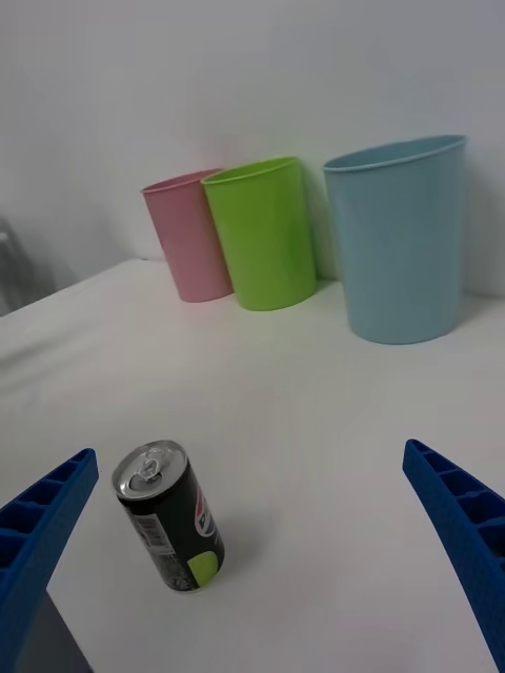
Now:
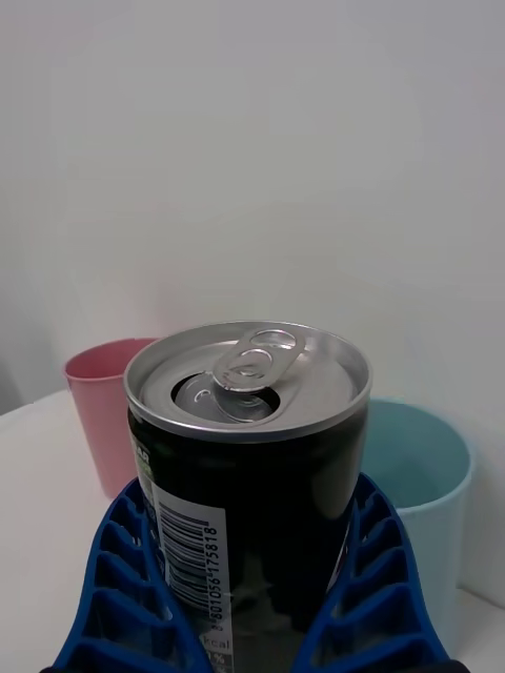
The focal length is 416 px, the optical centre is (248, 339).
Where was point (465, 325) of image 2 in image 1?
[464, 49]
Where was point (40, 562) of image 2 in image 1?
[145, 333]
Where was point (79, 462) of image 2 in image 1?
[156, 290]
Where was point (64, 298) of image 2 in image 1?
[123, 164]
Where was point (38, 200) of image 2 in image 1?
[90, 73]
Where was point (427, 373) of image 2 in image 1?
[436, 107]
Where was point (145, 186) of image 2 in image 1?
[191, 20]
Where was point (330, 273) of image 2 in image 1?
[355, 45]
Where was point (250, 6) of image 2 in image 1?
out of view
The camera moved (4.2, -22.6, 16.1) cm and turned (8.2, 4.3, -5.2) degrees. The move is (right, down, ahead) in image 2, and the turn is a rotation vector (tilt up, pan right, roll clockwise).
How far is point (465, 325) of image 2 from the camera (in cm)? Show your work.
In image 1: (464, 49)
Lens distortion: too large to triangulate
Estimated depth ≈ 36.6 cm
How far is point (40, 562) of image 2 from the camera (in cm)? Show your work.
In image 1: (145, 333)
Lens distortion: small
Corrected for the turn = (145, 333) rotated by (-8.2, -4.3, 5.2) degrees = (109, 382)
Parallax in y = 382 - 562 = -180 px
Pixels from centre = 382 - 339 = 43 px
Depth = (focal length · move down - pixels from centre · move ahead) / parallax = (416 · (-22.6) - 43 · 16.1) / (-180) = (-9401.6 - 692.3) / (-180) = -10093.9 / (-180) = 56.1 cm
